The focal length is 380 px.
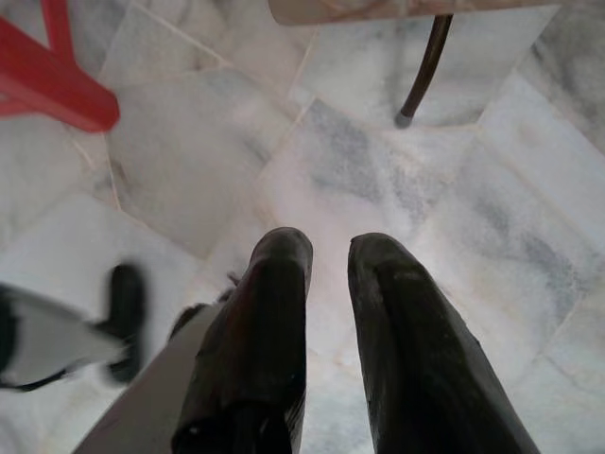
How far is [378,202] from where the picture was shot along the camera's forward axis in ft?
2.06

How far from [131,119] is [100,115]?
1.85 inches

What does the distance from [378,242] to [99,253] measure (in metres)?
0.66

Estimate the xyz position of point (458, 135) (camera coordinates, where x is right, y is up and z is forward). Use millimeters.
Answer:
(263, 142, 622)

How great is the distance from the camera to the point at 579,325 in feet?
2.05

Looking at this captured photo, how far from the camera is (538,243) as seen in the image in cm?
62.3

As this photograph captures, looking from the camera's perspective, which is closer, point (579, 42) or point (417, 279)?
point (417, 279)

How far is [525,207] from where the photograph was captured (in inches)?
24.49

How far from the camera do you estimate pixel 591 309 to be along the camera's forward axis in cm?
62.2

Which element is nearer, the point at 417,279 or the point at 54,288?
the point at 417,279

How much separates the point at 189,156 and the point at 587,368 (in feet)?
2.47

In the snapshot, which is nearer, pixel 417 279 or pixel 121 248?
pixel 417 279

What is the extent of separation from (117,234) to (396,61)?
548 mm

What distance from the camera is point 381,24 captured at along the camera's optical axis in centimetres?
62.0

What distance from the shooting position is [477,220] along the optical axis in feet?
2.05

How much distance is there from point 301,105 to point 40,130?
0.44 m

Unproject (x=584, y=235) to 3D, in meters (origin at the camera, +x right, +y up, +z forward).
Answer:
(0.475, -0.022, 0.620)

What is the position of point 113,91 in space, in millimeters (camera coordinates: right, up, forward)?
(-313, 221, 641)

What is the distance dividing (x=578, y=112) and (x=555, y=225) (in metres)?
0.19

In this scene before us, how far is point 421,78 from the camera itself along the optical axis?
20.79 inches

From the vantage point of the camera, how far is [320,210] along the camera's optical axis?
0.63 metres
